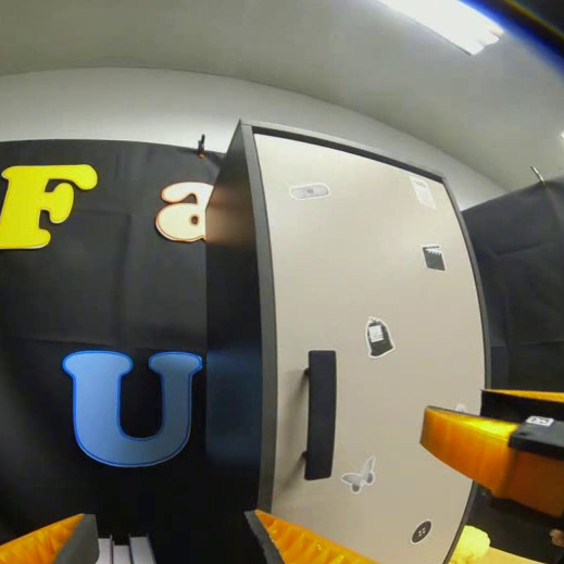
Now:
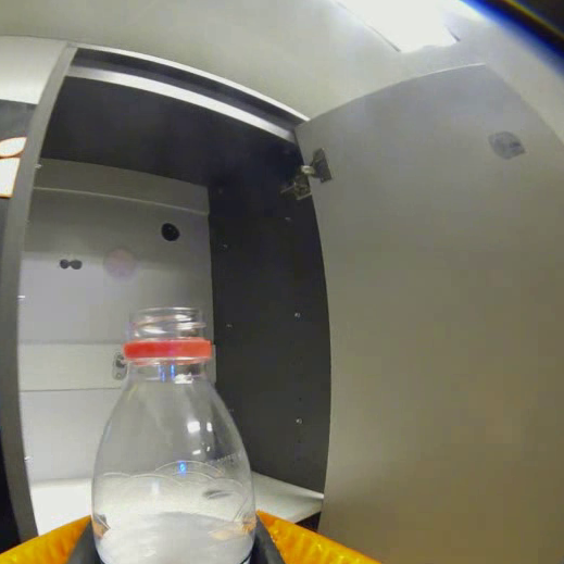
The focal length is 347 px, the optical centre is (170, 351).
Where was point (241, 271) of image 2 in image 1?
hidden
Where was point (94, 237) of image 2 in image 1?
hidden
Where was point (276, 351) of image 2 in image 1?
hidden
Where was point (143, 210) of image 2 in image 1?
hidden
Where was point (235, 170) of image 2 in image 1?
hidden
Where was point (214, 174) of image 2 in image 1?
hidden
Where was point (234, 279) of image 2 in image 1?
hidden
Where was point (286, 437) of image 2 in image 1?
hidden
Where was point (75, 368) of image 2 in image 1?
hidden
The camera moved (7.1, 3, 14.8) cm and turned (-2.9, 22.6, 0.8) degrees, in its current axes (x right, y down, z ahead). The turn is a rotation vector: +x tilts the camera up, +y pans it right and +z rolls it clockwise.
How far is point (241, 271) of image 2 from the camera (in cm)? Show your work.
Match in image 1: hidden, so can't triangulate
Estimated depth ≈ 56.7 cm
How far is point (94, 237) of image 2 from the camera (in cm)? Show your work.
Match in image 1: hidden, so can't triangulate
Estimated depth ≈ 55.2 cm
